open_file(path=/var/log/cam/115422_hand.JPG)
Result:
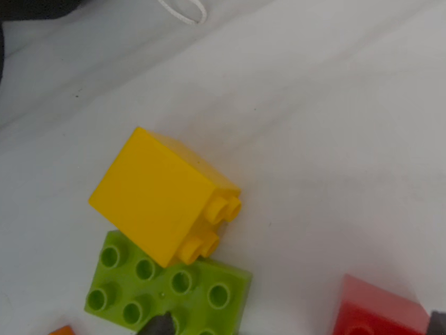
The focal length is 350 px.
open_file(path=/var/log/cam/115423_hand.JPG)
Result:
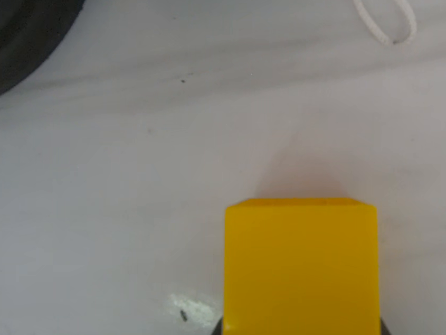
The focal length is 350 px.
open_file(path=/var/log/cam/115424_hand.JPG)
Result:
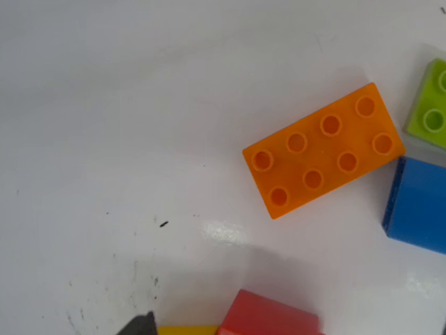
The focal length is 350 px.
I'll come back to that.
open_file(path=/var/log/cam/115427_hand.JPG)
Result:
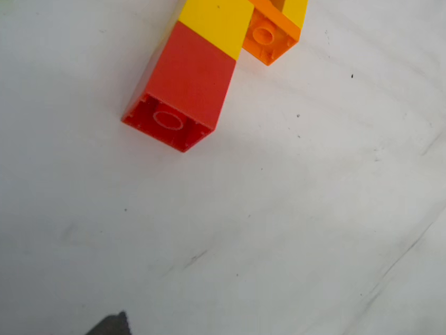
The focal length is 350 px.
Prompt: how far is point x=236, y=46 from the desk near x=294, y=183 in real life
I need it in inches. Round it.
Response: Roughly 3 inches

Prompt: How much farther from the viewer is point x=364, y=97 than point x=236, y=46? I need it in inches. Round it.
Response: Roughly 4 inches

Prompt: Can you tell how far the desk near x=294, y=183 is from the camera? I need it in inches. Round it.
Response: Roughly 8 inches

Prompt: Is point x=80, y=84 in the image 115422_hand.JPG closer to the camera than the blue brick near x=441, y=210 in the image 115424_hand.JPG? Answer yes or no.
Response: No

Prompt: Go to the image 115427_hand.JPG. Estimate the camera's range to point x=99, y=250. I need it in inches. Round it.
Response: Roughly 6 inches

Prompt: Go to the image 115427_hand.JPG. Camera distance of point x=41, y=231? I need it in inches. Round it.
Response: Roughly 6 inches

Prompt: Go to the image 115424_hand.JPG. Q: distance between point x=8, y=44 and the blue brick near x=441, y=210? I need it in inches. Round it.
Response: Roughly 8 inches

